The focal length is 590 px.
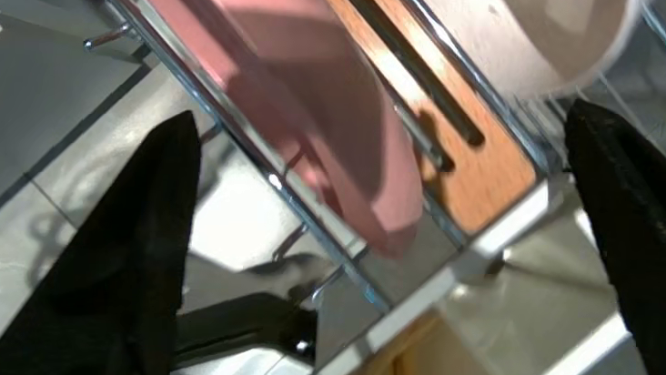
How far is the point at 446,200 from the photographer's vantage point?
26.5cm

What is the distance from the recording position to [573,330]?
279mm

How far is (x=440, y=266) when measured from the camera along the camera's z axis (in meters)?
0.267

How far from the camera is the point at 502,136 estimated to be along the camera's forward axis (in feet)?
0.852

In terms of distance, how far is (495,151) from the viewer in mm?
260

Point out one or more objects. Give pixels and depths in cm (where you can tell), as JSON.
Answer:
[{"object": "slotted wooden strip", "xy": [418, 68], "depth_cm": 25.8}, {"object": "pink plate", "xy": [236, 5]}]

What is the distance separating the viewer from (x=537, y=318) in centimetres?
29.4

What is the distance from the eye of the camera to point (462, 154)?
0.859 ft

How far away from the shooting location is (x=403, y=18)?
0.255 meters
